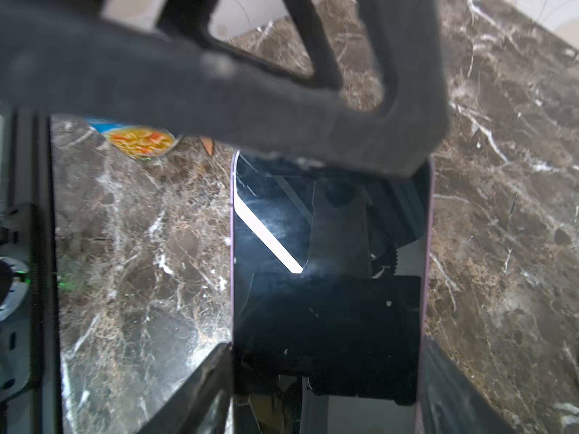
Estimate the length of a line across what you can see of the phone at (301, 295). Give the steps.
Real size: about 6.8 cm
Edges: (231, 292), (424, 303)
Size in the image = sqrt((424 - 231)^2 + (303 - 292)^2) = 193 px
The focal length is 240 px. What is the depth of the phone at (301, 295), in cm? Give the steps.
Depth = focal length * real size / size in the image = 240 * 6.8 / 193 = 8.5 cm
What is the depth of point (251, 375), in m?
0.086
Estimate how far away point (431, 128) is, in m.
0.048
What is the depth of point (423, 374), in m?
0.084
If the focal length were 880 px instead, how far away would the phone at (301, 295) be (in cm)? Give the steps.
Depth = focal length * real size / size in the image = 880 * 6.8 / 193 = 31.0 cm
